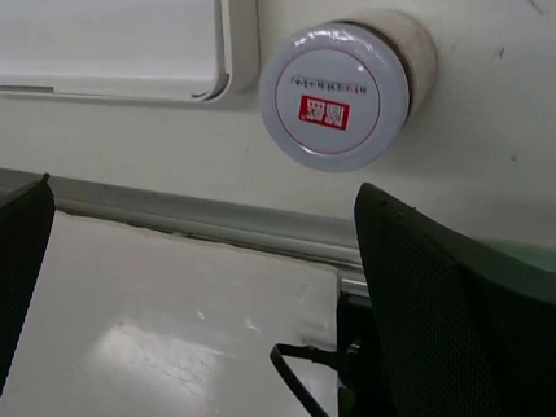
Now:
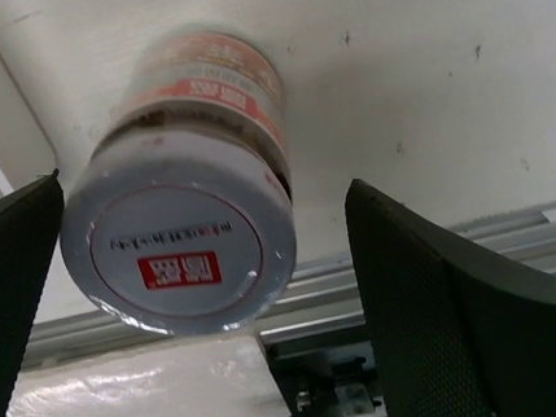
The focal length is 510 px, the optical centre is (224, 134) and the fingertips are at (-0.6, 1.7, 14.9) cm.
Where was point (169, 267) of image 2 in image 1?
[318, 108]
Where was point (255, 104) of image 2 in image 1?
[412, 48]
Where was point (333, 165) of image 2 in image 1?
[453, 152]
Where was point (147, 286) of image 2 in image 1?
[299, 117]
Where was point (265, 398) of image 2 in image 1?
[322, 329]
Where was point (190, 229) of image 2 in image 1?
[342, 84]
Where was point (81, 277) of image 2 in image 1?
[263, 97]
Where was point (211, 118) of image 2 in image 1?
[383, 35]
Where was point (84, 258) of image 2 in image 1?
[272, 83]
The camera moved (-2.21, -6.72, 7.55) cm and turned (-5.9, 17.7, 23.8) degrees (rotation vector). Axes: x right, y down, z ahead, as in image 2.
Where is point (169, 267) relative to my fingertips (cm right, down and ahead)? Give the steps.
Same point in image 1: (318, 108)
Lens distortion: small
Without the rotation = (318, 108) rotated by (5.9, -17.7, -23.8) degrees = (134, 53)
Disparity in y = 53 - 267 = -214 px
Pixels from centre = 53 - 134 = -81 px
Depth = (focal length * move down - pixels from centre * move ahead) / disparity = (510 * (-6.72) - (-81) * 7.55) / (-214) = (-3427.2 - (-611.55)) / (-214) = -2815.65 / (-214) = 13.2 cm
Right of the camera = (x - centre x) * depth / focal length = (169 - 224) * 13.2 / 510 = -1.4 cm
Down from the camera = (y - centre y) * depth / focal length = (267 - 134) * 13.2 / 510 = 3.4 cm
Offset = (right, down, depth) - fingertips = (-1.4, 3.4, 13.2) - (-0.6, 1.7, 14.9) = (-0.8, 1.7, -1.7) cm
Between the fingers? yes
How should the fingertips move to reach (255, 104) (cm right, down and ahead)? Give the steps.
Same point in image 1: (412, 48)
Lens distortion: small
Without the rotation = (412, 48) rotated by (5.9, -17.7, -23.8) degrees = (194, -36)
Disparity in y = -36 - 104 = -140 px
Pixels from centre = -36 - 134 = -170 px
Depth = (focal length * move down - pixels from centre * move ahead) / disparity = (510 * (-6.72) - (-170) * 7.55) / (-140) = (-3427.2 - (-1283.5)) / (-140) = -2143.7 / (-140) = 15.3 cm
Right of the camera = (x - centre x) * depth / focal length = (255 - 224) * 15.3 / 510 = 0.9 cm
Down from the camera = (y - centre y) * depth / focal length = (104 - 134) * 15.3 / 510 = -0.9 cm
Offset = (right, down, depth) - fingertips = (0.9, -0.9, 15.3) - (-0.6, 1.7, 14.9) = (1.5, -2.6, 0.4) cm
Between the fingers? no
